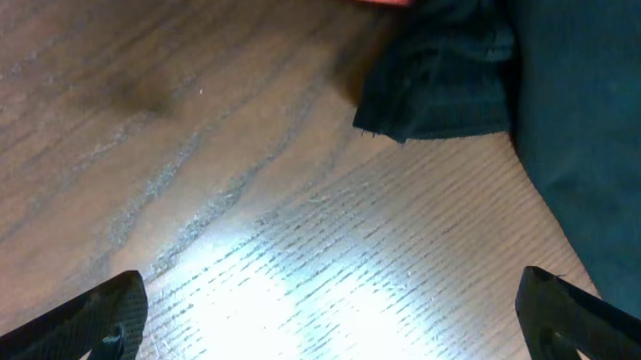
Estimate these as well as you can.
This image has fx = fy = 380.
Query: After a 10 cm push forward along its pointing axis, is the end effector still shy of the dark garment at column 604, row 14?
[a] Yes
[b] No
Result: [b] No
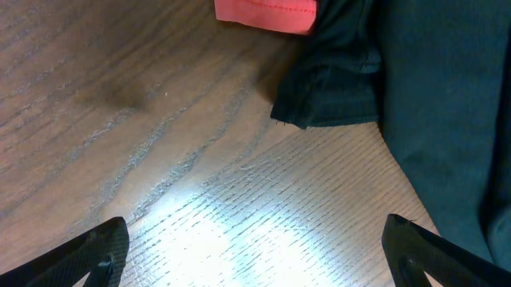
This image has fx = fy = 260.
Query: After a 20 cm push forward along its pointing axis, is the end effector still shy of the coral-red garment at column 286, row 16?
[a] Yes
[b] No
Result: [b] No
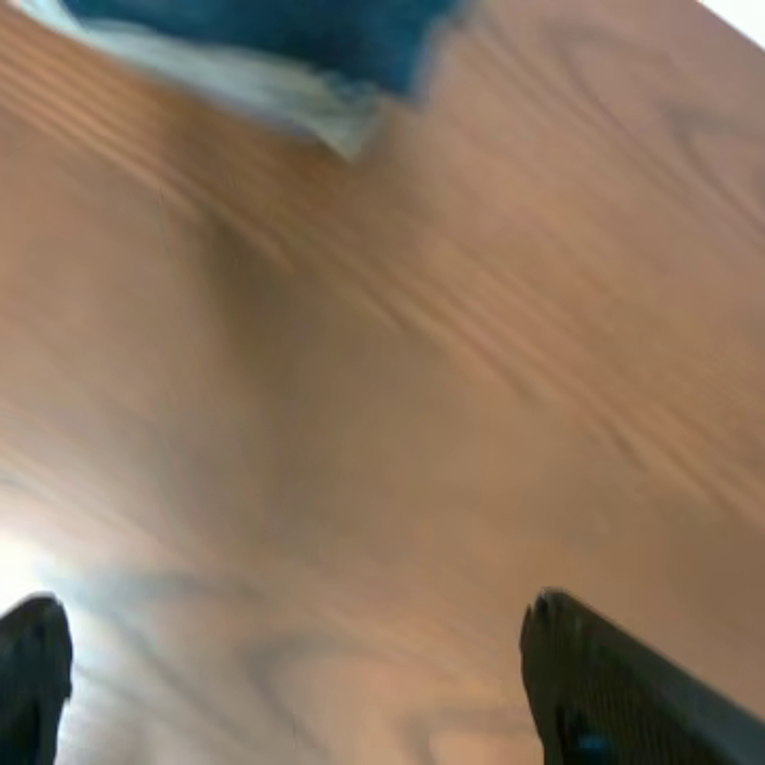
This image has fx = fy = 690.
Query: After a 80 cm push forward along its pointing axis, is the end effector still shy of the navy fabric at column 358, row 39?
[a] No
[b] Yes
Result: [a] No
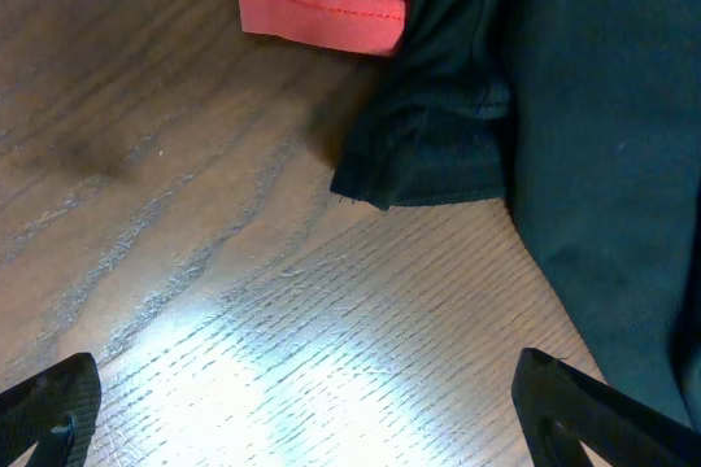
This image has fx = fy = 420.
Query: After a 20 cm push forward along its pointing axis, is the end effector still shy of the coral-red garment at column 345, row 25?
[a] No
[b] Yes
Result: [a] No
